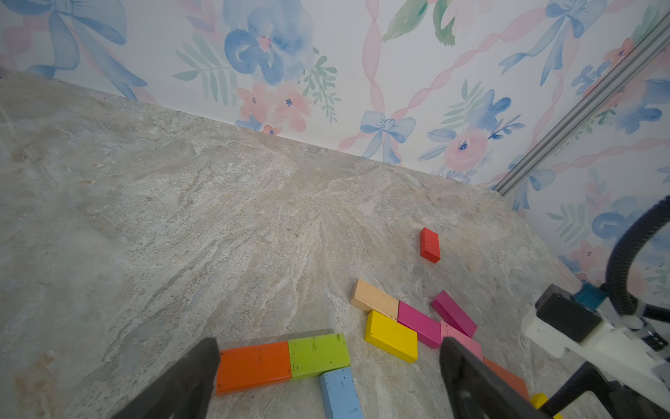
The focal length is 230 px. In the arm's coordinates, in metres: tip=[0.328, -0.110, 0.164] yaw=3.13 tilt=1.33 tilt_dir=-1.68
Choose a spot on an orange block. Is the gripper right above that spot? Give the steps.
Orange block: at (253, 365)
Spot straight below the gripper: below the image
Offset right in the image ≈ -0.018 m
Offset up in the image ≈ 0.030 m
Image right, in the arm's axes = (cos(yaw), sin(yaw)) = (cos(3.13), sin(3.13)) = (-1.000, 0.012)
Image up, in the arm's axes = (-sin(yaw), cos(yaw)) = (-0.012, -1.000)
Move = offset right × image right + offset up × image up = -0.018 × (-1.000, 0.012) + 0.030 × (-0.012, -1.000) = (0.018, -0.030) m
Goal = tip + move = (0.328, -0.110) + (0.018, -0.030) = (0.346, -0.140) m
Length of the move = √(0.018² + (-0.030)²) = 0.035 m
Lined up (within 0.02 m)? 0.035 ≥ 0.02, so no
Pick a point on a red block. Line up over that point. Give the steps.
Red block: at (430, 245)
Spot straight below the gripper: below the image
Offset right in the image ≈ 0.230 m
Offset up in the image ≈ 0.226 m
Image right, in the arm's axes = (cos(yaw), sin(yaw)) = (cos(3.13), sin(3.13)) = (-1.000, 0.012)
Image up, in the arm's axes = (-sin(yaw), cos(yaw)) = (-0.012, -1.000)
Move = offset right × image right + offset up × image up = 0.230 × (-1.000, 0.012) + 0.226 × (-0.012, -1.000) = (-0.233, -0.223) m
Goal = tip + move = (0.328, -0.110) + (-0.233, -0.223) = (0.095, -0.333) m
Length of the move = √((-0.233)² + (-0.223)²) = 0.323 m
Already lined up (within 0.02 m)? 0.323 ≥ 0.02, so no
